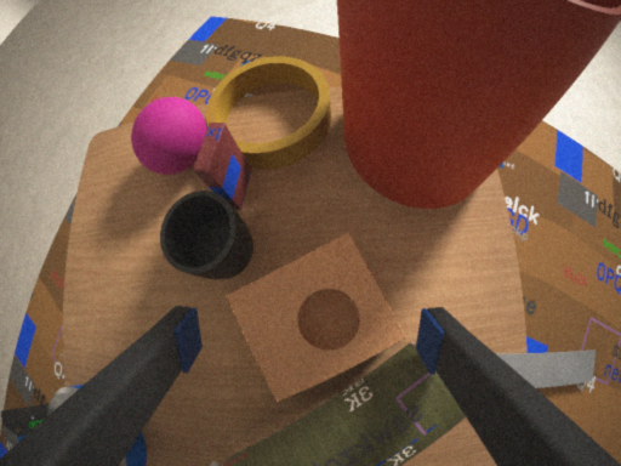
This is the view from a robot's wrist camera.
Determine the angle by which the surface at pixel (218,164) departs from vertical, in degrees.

0 deg

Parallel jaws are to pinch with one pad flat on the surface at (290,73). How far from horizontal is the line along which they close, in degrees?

0 deg

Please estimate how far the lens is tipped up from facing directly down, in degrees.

17 deg

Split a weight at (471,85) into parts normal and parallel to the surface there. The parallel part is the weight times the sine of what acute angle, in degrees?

90 deg

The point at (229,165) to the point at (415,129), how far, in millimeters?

109 mm

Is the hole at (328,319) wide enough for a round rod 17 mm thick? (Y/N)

Y

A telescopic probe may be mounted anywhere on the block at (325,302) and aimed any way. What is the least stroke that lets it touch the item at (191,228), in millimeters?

13 mm

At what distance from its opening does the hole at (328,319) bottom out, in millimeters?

17 mm

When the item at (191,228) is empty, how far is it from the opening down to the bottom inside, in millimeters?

35 mm

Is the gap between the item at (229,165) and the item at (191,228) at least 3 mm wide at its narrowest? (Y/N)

Y

